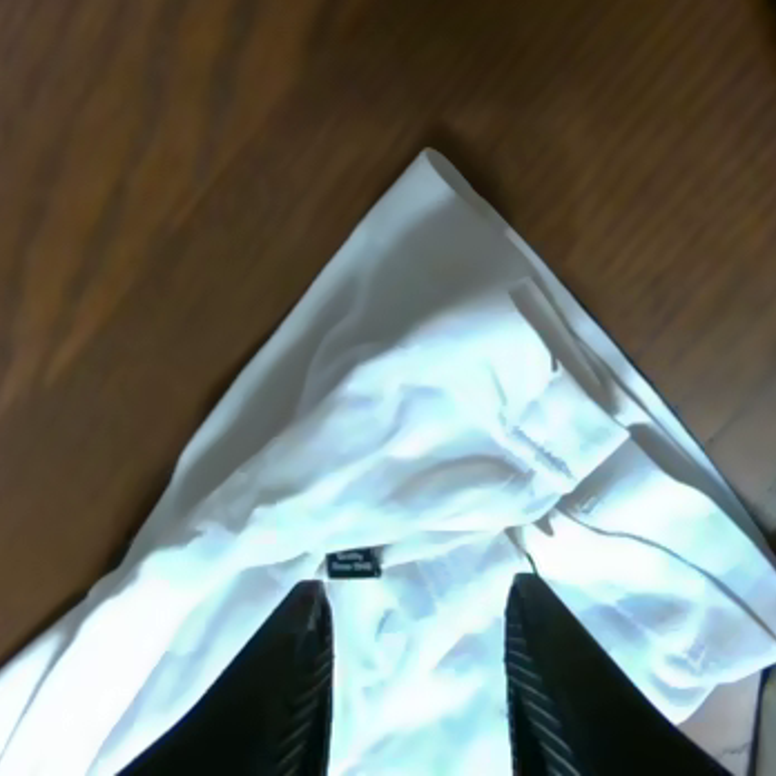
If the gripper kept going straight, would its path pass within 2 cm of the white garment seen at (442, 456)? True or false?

False.

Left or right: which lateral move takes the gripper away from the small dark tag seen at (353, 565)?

right

